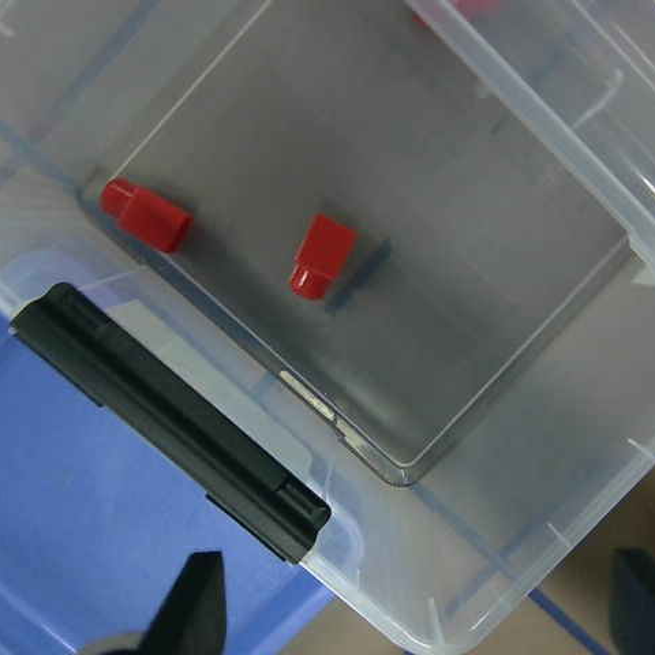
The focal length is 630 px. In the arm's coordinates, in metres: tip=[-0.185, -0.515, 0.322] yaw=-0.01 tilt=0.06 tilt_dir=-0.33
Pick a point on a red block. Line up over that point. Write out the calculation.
Red block: at (142, 212)
Going straight down, the gripper lands at: (362, 353)
Gap right in the image ≈ -0.147 m
Gap up in the image ≈ 0.105 m
Image right, in the arm's axes = (cos(yaw), sin(yaw)) = (cos(-0.01), sin(-0.01)) = (1.000, -0.010)
Image up, in the arm's axes = (-sin(yaw), cos(yaw)) = (0.010, 1.000)
Move = gap right × image right + gap up × image up = -0.147 × (1.000, -0.010) + 0.105 × (0.010, 1.000) = (-0.146, 0.106) m
Goal = tip + move = (-0.185, -0.515) + (-0.146, 0.106) = (-0.331, -0.409) m
Length of the move = √((-0.146)² + 0.106²) = 0.180 m
Already lined up (within 0.02 m)? 0.180 ≥ 0.02, so no
